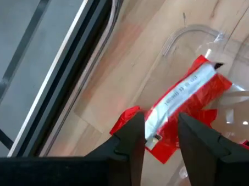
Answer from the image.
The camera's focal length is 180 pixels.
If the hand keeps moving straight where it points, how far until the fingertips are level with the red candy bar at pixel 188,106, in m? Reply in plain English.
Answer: Looking down the gripper's axis, the fingertips are behind the red candy bar at pixel 188,106 by 0.015 m.
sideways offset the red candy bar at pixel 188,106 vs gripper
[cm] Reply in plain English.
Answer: Taken left-right from the claw, the red candy bar at pixel 188,106 is located 1.9 cm right.
